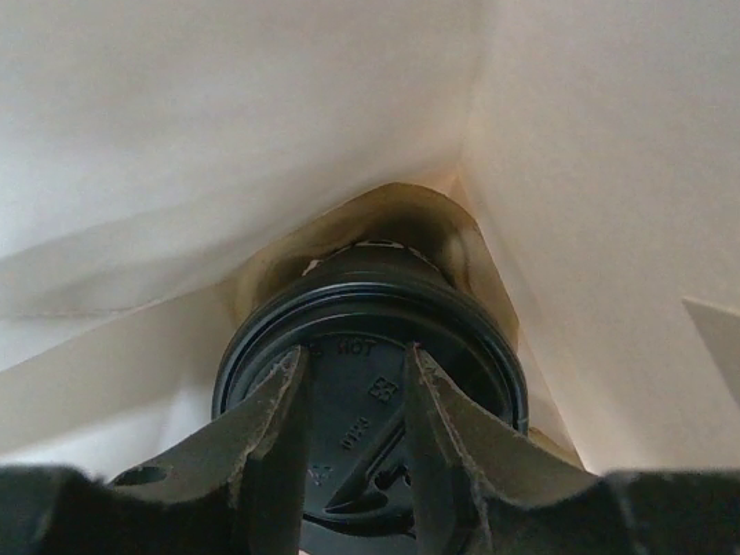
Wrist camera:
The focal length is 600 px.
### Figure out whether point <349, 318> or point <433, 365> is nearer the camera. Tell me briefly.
Going with point <433, 365>.

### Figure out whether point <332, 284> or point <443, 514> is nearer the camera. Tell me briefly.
Going with point <443, 514>.

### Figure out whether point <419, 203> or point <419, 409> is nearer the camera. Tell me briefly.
Going with point <419, 409>.

